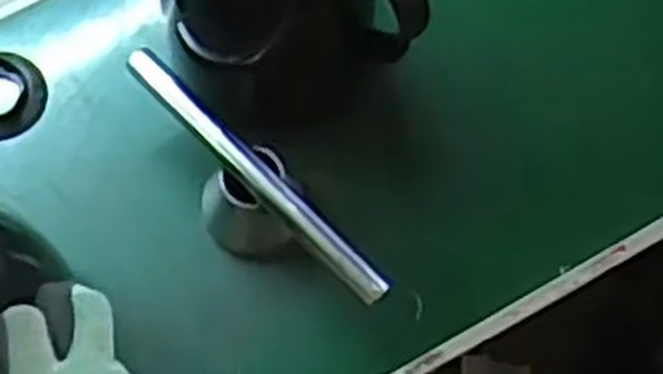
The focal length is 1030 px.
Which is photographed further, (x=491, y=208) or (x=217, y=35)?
(x=491, y=208)

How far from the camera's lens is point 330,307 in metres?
0.637

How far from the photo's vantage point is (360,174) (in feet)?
2.151

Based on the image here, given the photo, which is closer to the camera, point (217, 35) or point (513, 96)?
point (217, 35)

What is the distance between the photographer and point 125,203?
2.128ft

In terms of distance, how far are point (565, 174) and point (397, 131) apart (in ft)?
0.355

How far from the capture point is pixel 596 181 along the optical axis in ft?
2.142

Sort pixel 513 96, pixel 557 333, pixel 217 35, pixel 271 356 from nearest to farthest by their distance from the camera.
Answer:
1. pixel 217 35
2. pixel 271 356
3. pixel 513 96
4. pixel 557 333

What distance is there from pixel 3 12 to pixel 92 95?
0.270ft

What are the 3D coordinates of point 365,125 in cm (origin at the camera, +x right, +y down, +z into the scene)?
(2.1, -3.9, 66.0)

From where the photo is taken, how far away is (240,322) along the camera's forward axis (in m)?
0.637

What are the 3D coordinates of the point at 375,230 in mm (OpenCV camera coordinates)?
(28, 27, 651)

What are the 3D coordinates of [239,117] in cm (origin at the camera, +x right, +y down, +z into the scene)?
(-5.7, -4.3, 63.7)

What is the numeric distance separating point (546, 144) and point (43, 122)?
1.062ft

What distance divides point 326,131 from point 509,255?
0.450 feet

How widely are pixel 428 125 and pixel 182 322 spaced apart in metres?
0.203

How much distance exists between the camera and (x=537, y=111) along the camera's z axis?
2.248ft

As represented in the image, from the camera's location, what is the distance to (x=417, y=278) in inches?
25.32

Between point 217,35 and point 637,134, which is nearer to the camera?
point 217,35

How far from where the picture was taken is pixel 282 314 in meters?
0.637

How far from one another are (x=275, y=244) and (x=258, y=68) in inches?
4.31

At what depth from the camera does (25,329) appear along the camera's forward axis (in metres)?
0.413

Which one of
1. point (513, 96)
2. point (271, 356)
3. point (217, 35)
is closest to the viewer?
point (217, 35)
